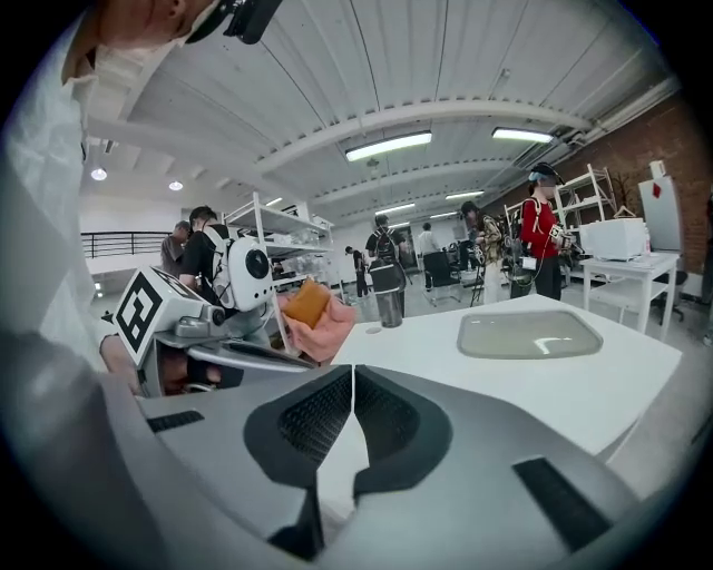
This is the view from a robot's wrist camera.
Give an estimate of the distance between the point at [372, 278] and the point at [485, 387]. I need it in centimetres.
45.6 cm
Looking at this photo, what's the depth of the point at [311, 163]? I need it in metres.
2.557 m
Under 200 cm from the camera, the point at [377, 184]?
No
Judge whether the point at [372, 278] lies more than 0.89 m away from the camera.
No
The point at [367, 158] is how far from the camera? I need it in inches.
107.5 in
